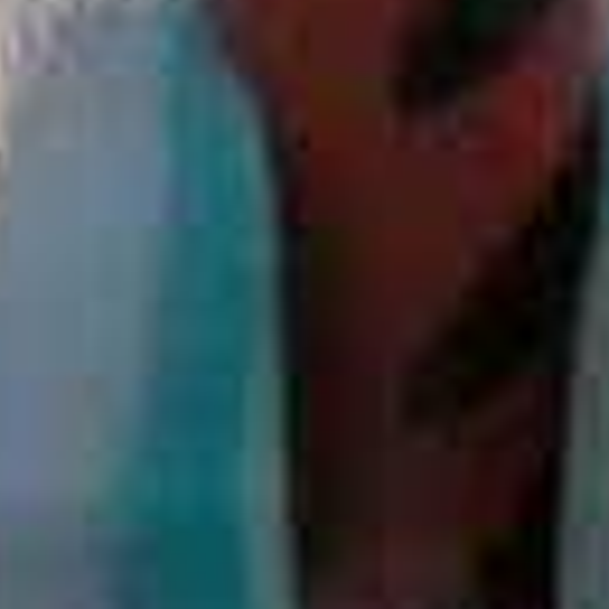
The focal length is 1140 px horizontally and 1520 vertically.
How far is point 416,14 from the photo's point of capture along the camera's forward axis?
63mm

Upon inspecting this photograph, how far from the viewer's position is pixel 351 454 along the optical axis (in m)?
0.072

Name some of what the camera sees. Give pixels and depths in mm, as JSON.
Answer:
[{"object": "red-brown sausage", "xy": [388, 341], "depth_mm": 69}]

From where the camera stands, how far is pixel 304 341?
0.070m

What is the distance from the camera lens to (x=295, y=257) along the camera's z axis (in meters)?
0.069
